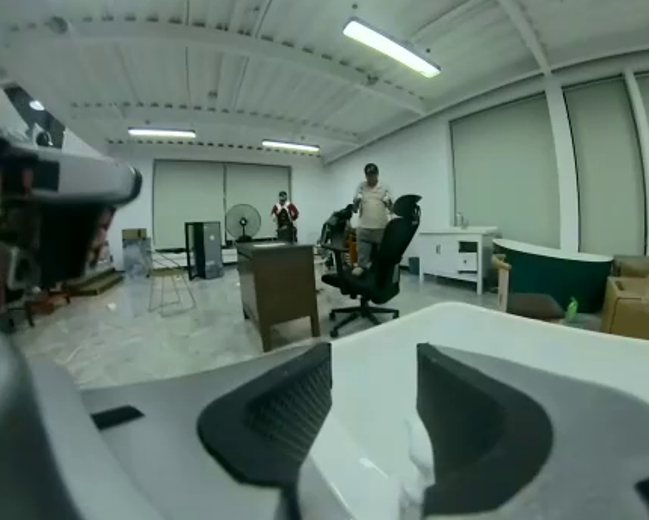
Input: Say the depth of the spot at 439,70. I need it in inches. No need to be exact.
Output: approx. 68 inches
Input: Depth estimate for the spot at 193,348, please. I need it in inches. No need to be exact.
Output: approx. 68 inches
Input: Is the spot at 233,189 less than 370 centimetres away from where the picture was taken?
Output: no
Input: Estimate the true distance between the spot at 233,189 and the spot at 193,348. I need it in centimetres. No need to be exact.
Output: approx. 425 centimetres
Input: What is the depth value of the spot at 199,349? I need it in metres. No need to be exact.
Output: approx. 1.72 metres
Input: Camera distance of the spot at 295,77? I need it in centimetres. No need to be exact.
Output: approx. 258 centimetres
